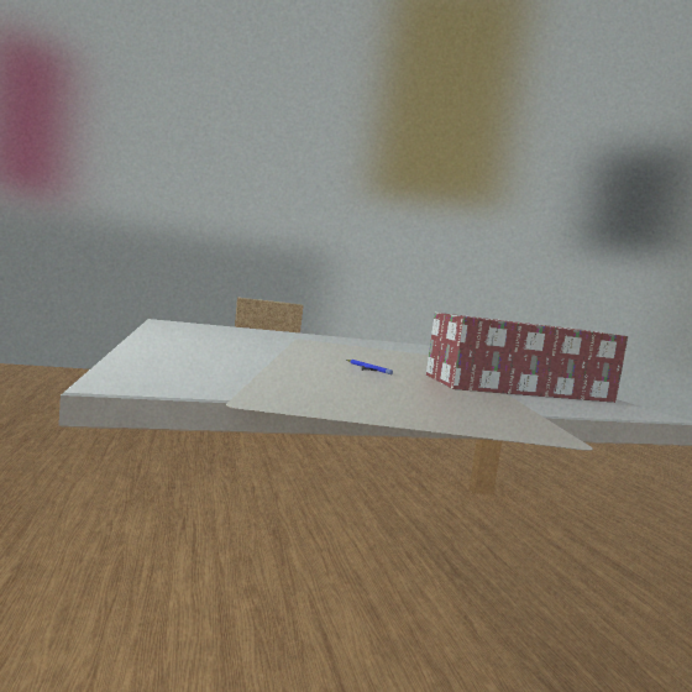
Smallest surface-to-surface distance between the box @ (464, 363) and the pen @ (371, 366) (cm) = 5.8
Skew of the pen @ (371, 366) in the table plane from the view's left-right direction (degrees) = 48
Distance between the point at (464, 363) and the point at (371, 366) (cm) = 14.4
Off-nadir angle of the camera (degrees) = 84
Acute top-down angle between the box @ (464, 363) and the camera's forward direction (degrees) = 77
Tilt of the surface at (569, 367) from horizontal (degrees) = 90
